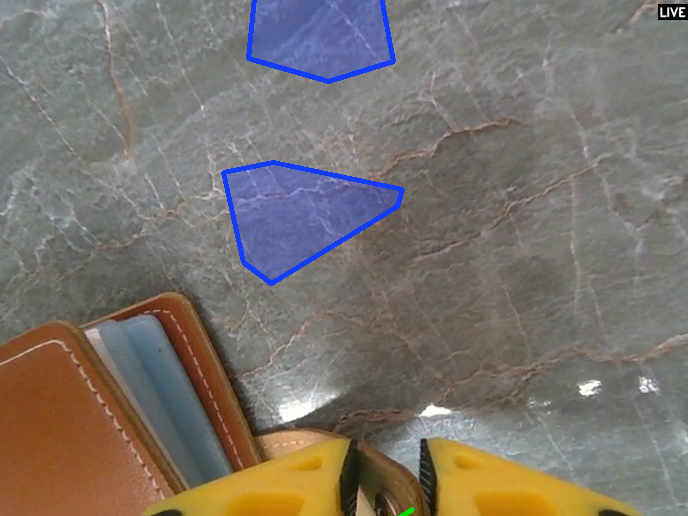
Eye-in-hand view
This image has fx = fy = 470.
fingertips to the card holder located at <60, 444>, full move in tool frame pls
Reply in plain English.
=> About 0.066 meters left, 0.003 meters up and 0.001 meters forward.
